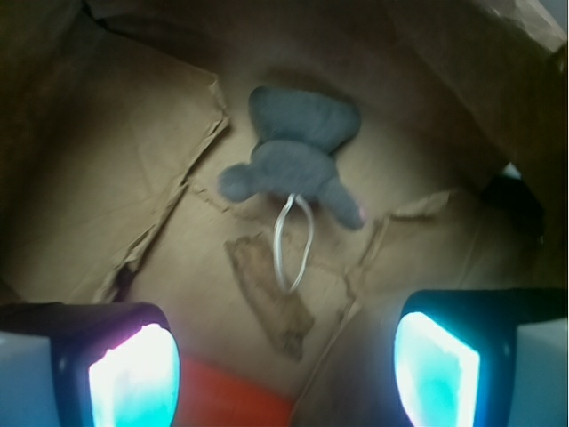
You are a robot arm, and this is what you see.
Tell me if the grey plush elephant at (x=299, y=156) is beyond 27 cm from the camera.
No.
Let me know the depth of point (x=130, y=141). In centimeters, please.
15.9 cm.
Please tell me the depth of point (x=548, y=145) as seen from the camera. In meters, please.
0.084 m.
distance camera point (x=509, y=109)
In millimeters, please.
91 mm.
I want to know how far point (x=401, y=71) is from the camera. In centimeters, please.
13.0 cm.
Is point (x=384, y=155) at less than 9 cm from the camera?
No.
